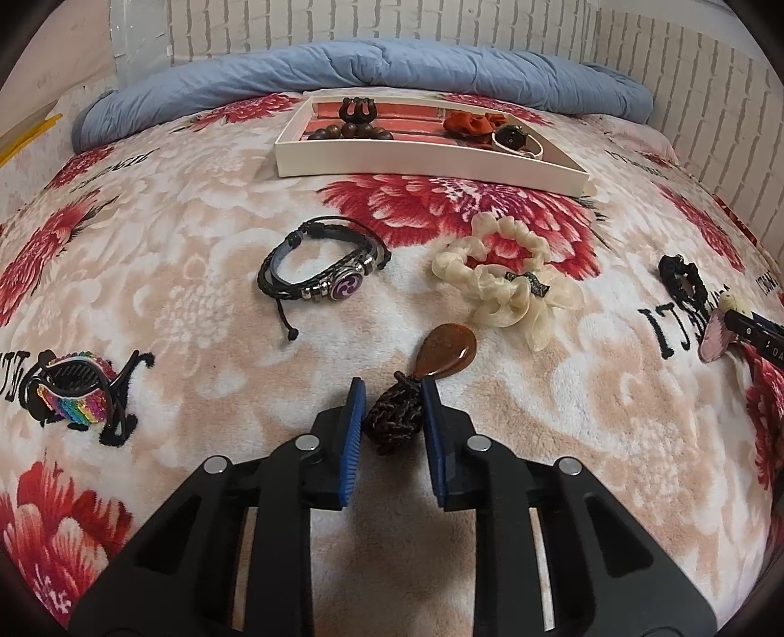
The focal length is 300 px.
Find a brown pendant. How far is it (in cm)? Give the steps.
Pixel: (447, 350)
Edge pixels: (418, 352), (476, 349)
Size in pixels = √((476 - 418)² + (352 - 349)²) = 58 px
Real size ≈ 2.7 cm
Depth = focal length · real size / size in pixels = 300 · 2.7 / 58 = 14.0 cm
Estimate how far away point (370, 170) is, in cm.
25.4
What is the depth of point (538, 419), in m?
0.12
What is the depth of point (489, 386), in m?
0.13
